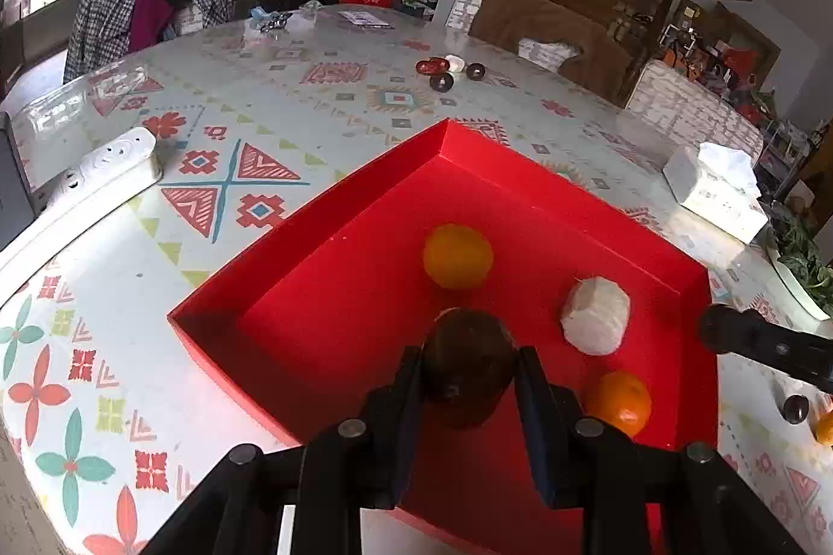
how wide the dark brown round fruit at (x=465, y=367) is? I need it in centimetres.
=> ~2.8 centimetres
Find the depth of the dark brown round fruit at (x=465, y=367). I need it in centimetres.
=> ~10.1 centimetres
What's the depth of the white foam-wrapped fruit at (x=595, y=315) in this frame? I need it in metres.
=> ~0.180 metres
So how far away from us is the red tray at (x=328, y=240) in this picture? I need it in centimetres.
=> ~19.5 centimetres
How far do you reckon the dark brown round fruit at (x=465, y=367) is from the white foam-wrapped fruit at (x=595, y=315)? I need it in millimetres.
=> ~103 millimetres
